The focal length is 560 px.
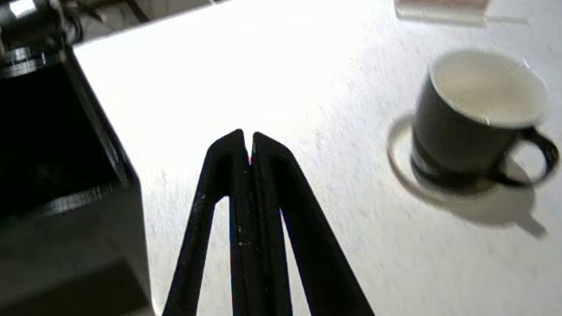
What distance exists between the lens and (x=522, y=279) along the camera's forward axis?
464 millimetres

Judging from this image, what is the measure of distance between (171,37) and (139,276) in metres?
0.32

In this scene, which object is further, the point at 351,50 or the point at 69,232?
the point at 351,50

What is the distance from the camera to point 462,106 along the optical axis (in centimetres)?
48.8

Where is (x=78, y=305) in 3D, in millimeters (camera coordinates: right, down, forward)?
(-133, 97, 354)

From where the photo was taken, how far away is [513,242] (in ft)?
1.59

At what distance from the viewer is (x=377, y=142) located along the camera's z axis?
0.54 metres

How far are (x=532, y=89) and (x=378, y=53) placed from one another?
18.5 centimetres

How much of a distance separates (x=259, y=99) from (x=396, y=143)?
0.14 m

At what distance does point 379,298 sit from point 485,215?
12.7 centimetres

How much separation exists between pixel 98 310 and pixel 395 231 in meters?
0.24

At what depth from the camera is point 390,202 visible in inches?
19.59

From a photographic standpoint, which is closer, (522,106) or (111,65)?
(522,106)

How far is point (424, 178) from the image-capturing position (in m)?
0.52

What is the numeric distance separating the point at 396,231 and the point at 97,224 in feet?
0.86

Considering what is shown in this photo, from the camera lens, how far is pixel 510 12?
27.09 inches

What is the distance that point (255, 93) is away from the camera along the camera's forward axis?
566 mm

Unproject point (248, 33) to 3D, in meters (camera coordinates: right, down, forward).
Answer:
(-0.037, -0.135, 0.626)

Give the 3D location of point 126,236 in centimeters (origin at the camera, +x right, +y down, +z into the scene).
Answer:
(-9.2, 4.7, 32.6)

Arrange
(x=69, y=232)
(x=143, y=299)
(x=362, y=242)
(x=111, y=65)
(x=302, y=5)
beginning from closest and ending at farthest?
1. (x=69, y=232)
2. (x=143, y=299)
3. (x=362, y=242)
4. (x=111, y=65)
5. (x=302, y=5)

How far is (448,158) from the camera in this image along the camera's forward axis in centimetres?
47.8

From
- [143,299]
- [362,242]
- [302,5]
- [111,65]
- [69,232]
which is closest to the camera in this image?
[69,232]

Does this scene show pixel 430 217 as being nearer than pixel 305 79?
Yes
